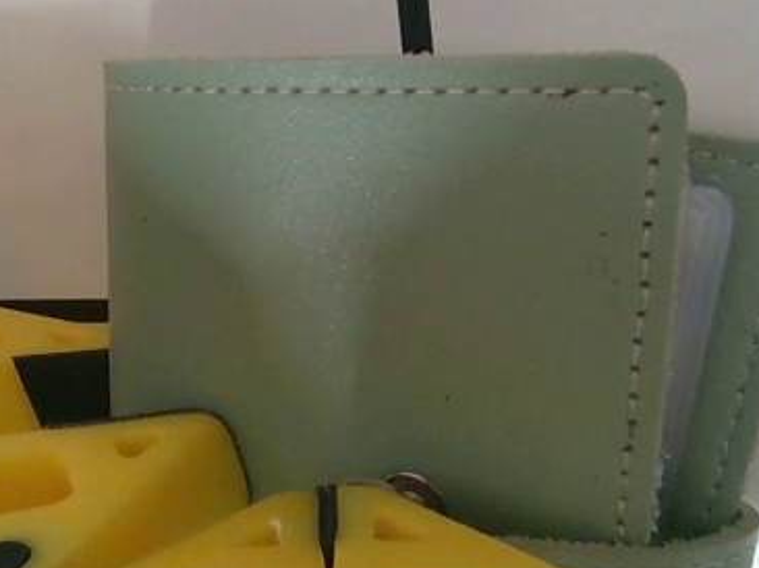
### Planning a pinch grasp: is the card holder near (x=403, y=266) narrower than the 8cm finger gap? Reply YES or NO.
YES

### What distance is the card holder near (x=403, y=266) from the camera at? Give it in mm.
The card holder near (x=403, y=266) sits about 89mm away.

